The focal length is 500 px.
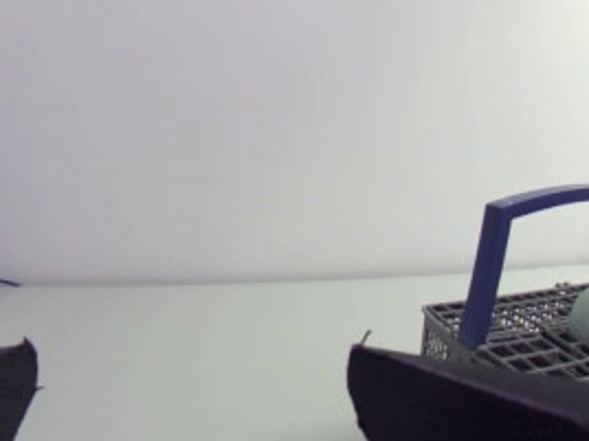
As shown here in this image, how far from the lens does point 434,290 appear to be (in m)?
0.764

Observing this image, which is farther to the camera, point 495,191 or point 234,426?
point 495,191

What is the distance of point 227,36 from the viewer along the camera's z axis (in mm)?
735

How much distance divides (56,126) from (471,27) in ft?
2.382

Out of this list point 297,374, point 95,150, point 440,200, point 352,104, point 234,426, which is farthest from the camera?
point 440,200

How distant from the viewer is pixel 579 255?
93.0cm

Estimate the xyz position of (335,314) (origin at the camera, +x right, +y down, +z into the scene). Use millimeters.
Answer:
(57, 127, 669)

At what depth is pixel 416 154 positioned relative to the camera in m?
0.826

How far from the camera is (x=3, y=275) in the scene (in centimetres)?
74.0

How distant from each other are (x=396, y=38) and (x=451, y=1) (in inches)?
5.31

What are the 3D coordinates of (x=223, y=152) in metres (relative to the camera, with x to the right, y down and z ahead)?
(-0.110, -0.107, 0.769)

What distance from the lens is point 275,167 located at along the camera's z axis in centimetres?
78.8

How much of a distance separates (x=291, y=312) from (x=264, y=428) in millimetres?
281

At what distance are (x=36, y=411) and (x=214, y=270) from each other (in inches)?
17.07

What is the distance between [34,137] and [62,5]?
8.71 inches

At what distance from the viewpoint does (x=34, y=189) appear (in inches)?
28.48

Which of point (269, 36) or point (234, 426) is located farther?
point (269, 36)

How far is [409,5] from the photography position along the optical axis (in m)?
0.776

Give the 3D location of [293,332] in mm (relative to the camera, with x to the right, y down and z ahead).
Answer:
(1, 139, 610)

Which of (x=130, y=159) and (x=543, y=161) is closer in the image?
(x=130, y=159)

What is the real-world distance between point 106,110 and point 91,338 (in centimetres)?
36.2

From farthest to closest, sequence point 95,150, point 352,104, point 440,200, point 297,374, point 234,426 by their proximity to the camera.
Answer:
1. point 440,200
2. point 352,104
3. point 95,150
4. point 297,374
5. point 234,426

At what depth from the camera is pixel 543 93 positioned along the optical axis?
84.8 cm
